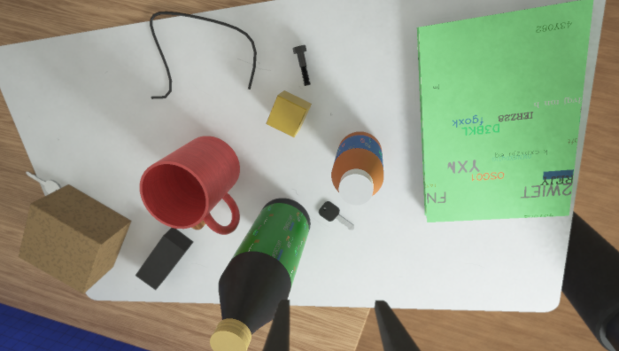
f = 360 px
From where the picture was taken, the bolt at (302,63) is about 0.376 m away.
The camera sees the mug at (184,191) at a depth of 0.435 m.
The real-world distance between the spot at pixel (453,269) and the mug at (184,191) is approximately 0.347 m.
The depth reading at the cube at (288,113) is 0.373 m.
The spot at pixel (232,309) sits 0.296 m from the camera.
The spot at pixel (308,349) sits 0.541 m from the camera.
